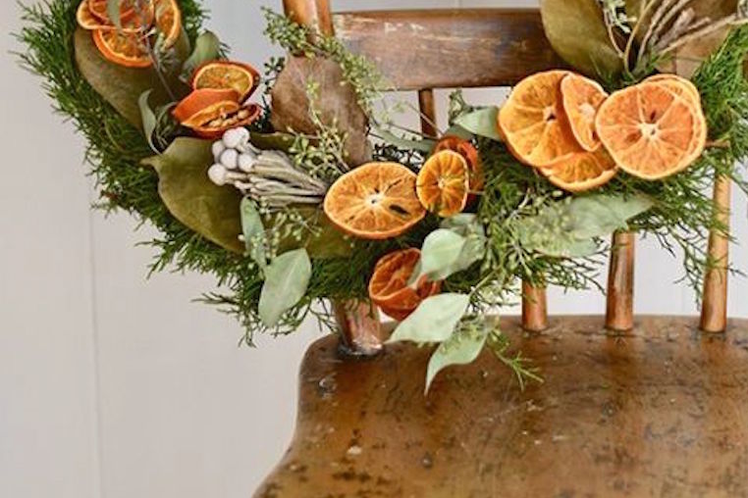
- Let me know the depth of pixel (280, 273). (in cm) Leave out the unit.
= 118.6
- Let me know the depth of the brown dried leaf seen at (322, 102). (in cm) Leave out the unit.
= 121.7
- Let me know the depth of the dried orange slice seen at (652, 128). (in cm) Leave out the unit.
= 114.8
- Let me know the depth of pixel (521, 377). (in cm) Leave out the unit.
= 121.1
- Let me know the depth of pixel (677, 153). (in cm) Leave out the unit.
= 114.5
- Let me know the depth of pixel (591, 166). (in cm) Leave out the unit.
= 116.0
